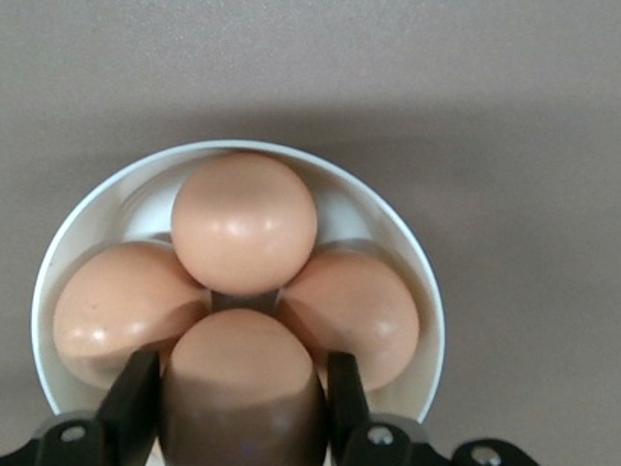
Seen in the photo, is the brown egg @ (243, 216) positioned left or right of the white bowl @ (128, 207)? Right.
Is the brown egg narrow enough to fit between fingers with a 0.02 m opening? No.
